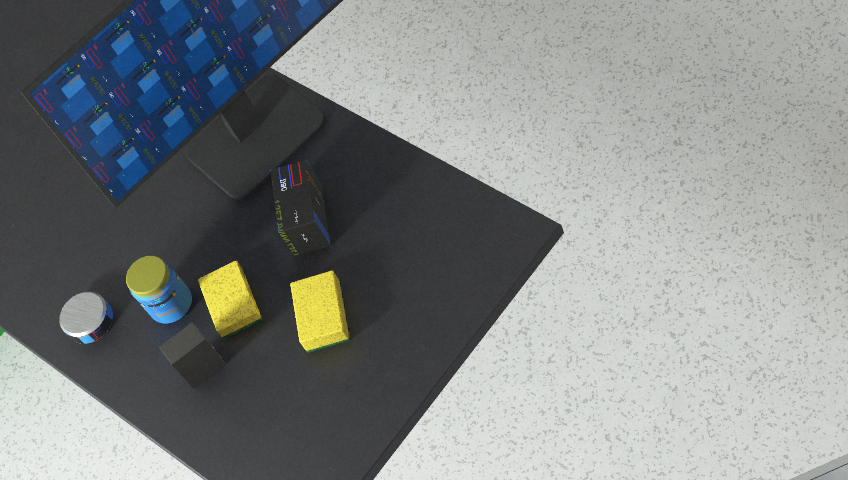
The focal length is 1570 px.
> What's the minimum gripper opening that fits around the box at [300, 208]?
0.08 meters
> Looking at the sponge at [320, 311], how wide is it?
0.08 meters
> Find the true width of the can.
0.08 meters
